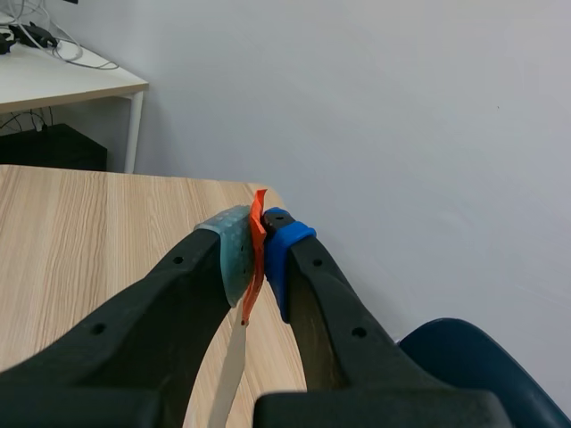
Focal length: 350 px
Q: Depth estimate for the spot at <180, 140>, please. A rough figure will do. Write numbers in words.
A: one thousand two hundred eighteen millimetres
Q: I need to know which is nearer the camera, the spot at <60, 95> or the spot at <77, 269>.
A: the spot at <77, 269>
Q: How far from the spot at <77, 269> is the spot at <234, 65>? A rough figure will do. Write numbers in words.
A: seven hundred thirty-one millimetres
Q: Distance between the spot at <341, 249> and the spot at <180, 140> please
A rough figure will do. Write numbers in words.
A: six hundred sixty-six millimetres
